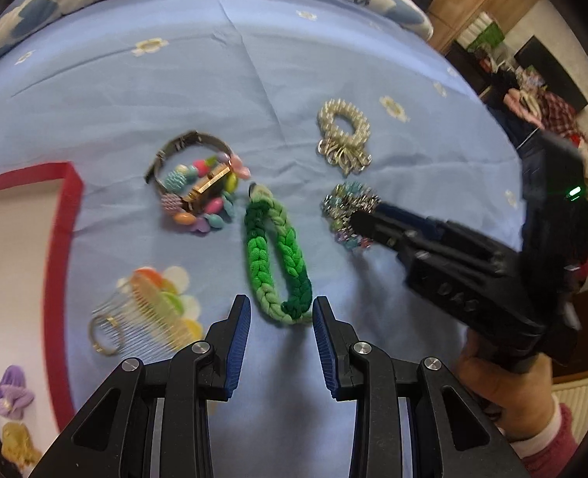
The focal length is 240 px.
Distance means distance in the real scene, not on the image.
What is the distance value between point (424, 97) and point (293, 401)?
19.18 inches

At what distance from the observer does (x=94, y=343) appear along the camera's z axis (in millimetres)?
92

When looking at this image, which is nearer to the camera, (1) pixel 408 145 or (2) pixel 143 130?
(2) pixel 143 130

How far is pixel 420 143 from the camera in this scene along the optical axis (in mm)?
262

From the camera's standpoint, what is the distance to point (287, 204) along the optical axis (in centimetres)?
16.8

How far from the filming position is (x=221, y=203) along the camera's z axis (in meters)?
0.144

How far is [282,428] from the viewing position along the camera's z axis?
10.9cm

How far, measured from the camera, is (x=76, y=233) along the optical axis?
110 mm

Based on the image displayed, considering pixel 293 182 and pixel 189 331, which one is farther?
pixel 293 182

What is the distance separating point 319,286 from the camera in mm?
153

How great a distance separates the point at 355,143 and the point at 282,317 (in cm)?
16.4

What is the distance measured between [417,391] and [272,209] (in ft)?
0.410

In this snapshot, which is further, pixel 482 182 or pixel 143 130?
pixel 482 182

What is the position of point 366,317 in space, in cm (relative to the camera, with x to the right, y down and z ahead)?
(5.1, 5.4, 15.5)

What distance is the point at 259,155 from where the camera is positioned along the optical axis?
0.174 m

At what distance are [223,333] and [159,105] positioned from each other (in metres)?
0.191

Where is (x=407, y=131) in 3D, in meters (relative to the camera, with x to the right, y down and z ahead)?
(0.146, -0.137, 0.261)
